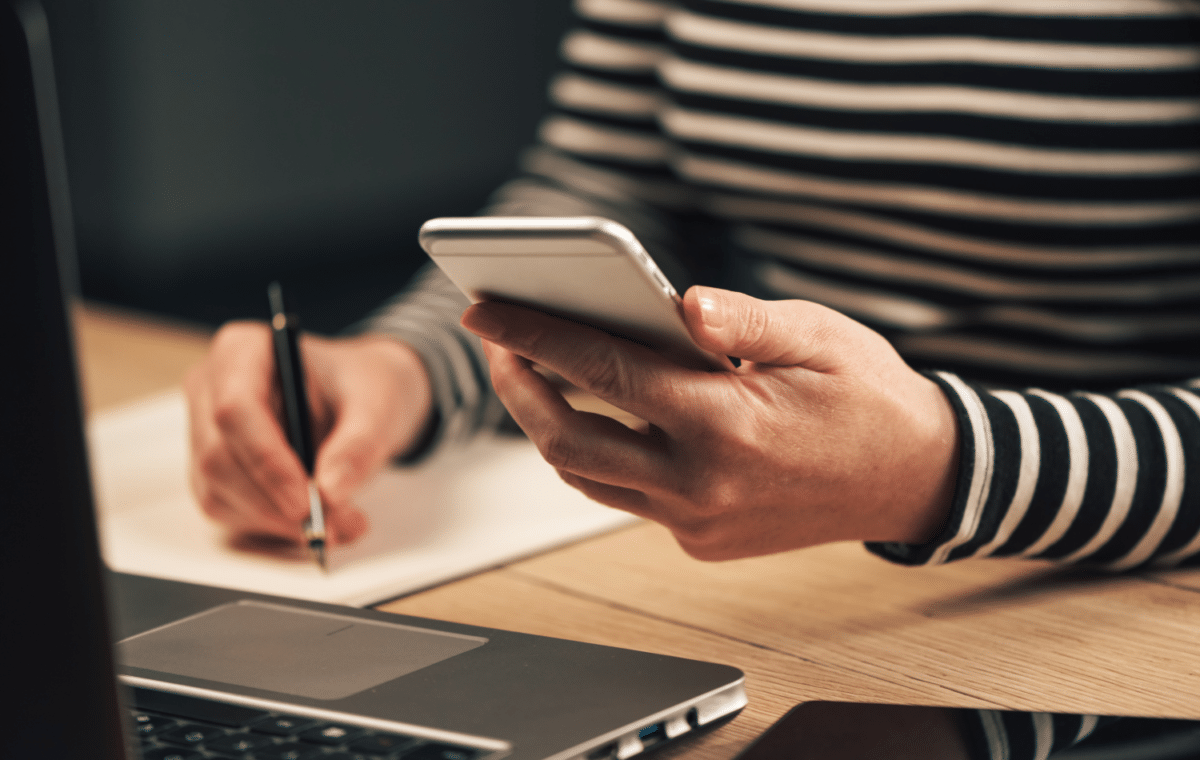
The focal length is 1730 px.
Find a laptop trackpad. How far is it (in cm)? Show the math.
Location: (289, 651)
Opposite edges: (116, 647), (480, 644)
Size in pixels = √((480 - 116)² + (647 - 644)²) = 364 px
True size ≈ 12.8 cm
Depth = focal length · true size / size in pixels = 1730 · 12.8 / 364 = 60.8 cm
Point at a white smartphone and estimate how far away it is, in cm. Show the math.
Location: (566, 274)
Opposite edges: (425, 223), (730, 365)
Size in pixels = √((730 - 425)² + (365 - 223)²) = 336 px
True size ≈ 10.7 cm
Depth = focal length · true size / size in pixels = 1730 · 10.7 / 336 = 55.1 cm
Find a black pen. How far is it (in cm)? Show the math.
Location: (298, 412)
Opposite edges: (276, 282), (326, 570)
Size in pixels = √((326 - 276)² + (570 - 282)²) = 292 px
True size ≈ 13.6 cm
Depth = focal length · true size / size in pixels = 1730 · 13.6 / 292 = 80.6 cm
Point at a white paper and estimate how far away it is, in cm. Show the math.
Location: (396, 508)
Opposite edges: (98, 503), (626, 522)
Size in pixels = √((626 - 98)² + (522 - 503)²) = 528 px
True size ≈ 25.0 cm
Depth = focal length · true size / size in pixels = 1730 · 25.0 / 528 = 81.9 cm
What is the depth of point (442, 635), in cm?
61.5
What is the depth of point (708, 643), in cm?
65.9
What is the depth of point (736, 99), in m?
1.07
